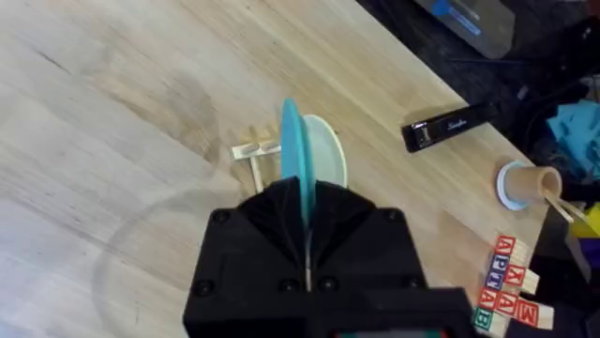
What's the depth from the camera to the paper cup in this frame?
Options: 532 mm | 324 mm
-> 532 mm
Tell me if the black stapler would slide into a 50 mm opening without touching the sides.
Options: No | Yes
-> Yes
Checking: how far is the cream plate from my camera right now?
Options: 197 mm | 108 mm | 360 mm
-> 360 mm
